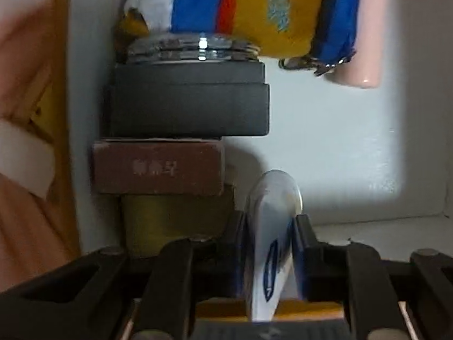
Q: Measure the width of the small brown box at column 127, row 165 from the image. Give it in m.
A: 0.025m or so.
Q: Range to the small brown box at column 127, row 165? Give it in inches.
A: It's roughly 6.8in from the lens.
